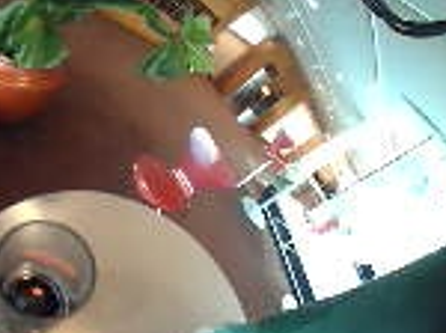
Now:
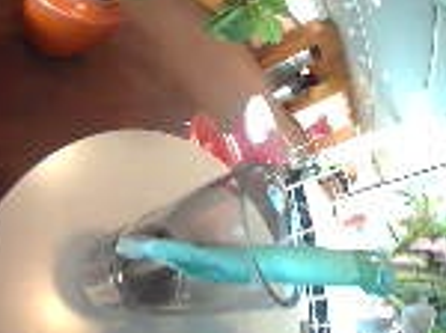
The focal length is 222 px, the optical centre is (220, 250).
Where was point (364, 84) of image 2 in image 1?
[322, 91]
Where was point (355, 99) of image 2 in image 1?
[317, 107]
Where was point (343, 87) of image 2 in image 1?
[303, 98]
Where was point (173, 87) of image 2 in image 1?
[129, 133]
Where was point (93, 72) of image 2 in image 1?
[48, 133]
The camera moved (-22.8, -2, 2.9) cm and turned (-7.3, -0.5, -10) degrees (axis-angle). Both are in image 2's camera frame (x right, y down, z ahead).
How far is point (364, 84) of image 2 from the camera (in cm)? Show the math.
Match in image 1: (322, 91)
Lens distortion: too large to triangulate
Depth by eye ~ 438.5 cm
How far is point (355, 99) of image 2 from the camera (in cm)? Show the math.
Match in image 1: (317, 107)
Lens distortion: too large to triangulate
Depth by eye ~ 484.9 cm
